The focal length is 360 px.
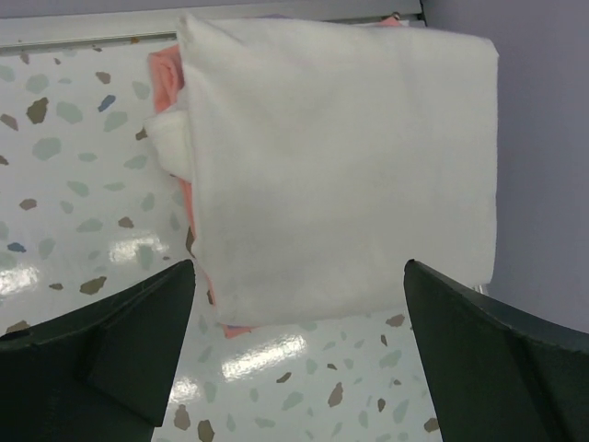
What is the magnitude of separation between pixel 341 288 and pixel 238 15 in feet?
0.825

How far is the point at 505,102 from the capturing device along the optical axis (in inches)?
14.13

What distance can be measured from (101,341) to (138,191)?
0.223 metres

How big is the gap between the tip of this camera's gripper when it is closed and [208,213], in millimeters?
94

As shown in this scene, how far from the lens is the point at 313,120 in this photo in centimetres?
24.5

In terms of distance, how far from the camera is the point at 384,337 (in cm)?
34.8

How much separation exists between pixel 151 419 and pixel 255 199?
14.8 centimetres

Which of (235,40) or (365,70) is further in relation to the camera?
(365,70)

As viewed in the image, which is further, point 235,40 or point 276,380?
point 276,380

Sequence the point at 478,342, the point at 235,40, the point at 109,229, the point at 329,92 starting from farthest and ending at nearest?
1. the point at 109,229
2. the point at 329,92
3. the point at 235,40
4. the point at 478,342

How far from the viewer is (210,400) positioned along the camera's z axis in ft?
0.962

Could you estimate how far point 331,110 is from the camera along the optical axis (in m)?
0.249

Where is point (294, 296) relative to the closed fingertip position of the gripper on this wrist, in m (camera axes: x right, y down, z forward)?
(-0.004, 0.030, 0.096)

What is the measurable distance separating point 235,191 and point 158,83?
0.420 ft

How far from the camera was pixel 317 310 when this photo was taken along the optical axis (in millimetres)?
254

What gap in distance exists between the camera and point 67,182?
265 millimetres

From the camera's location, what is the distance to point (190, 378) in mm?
289

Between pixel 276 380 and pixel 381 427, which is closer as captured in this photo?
pixel 276 380

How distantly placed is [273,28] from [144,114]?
0.126 metres

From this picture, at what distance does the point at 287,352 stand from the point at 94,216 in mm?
191

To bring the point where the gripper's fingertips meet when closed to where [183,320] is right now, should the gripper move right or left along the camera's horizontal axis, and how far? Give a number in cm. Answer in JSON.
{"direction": "left", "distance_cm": 4.3}

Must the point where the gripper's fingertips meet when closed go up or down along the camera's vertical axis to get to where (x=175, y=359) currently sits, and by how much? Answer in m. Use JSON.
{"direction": "down", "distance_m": 0.029}

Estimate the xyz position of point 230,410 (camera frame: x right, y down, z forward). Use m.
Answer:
(-0.059, 0.152, 0.298)

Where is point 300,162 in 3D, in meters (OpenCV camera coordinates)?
(-0.001, -0.043, 0.245)

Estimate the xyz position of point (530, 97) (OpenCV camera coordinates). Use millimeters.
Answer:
(214, -121, 334)

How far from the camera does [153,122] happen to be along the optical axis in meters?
0.244

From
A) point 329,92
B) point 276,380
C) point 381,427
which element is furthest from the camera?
point 381,427
